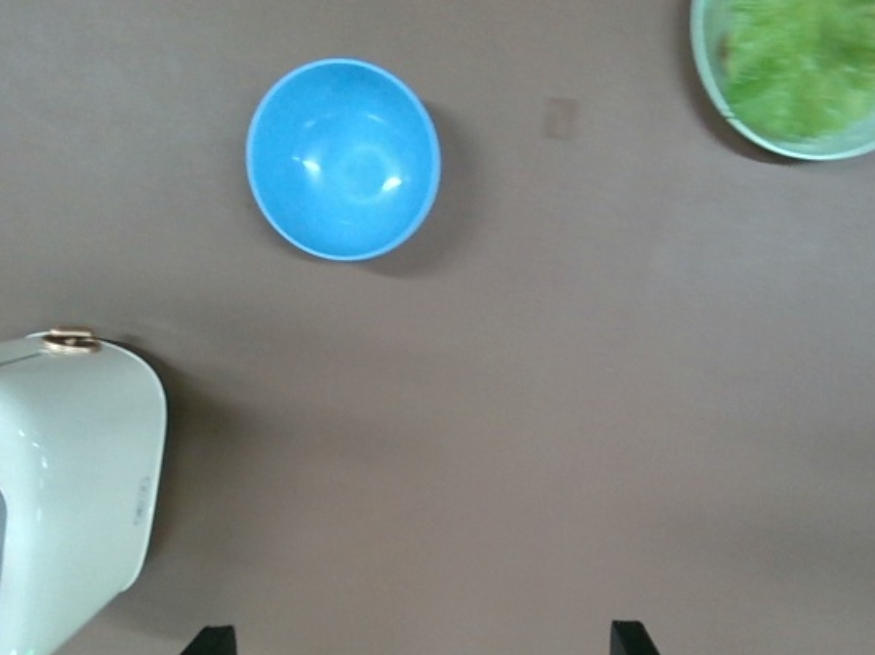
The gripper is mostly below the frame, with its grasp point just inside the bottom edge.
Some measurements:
the white appliance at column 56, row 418 L/R of the fingertips ... Left.
the white appliance range from camera ... 15.7 inches.
hand-cam up/down offset from the tool axis to the white appliance ... Up by 1.1 inches.
